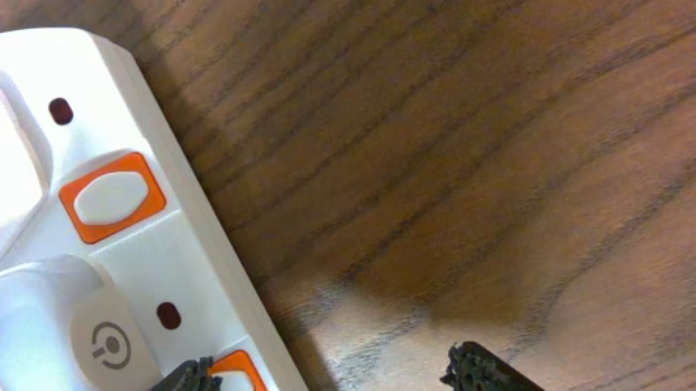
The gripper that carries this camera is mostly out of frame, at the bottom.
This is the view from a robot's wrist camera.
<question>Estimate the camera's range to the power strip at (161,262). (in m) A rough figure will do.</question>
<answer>around 0.10 meters</answer>
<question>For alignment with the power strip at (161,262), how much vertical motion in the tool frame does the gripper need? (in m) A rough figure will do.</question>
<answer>0.02 meters up</answer>
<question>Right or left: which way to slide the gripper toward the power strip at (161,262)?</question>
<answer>left</answer>
